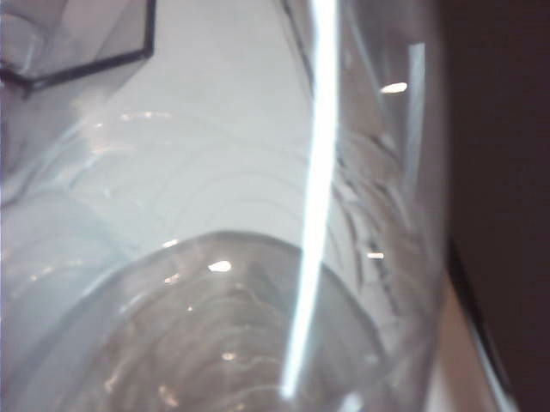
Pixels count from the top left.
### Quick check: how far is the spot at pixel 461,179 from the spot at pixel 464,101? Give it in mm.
85 millimeters.

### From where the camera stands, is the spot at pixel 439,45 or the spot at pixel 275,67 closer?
The spot at pixel 275,67.

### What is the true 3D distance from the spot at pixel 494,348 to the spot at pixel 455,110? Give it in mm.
268 millimeters.

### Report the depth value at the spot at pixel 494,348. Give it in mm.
435 millimeters.

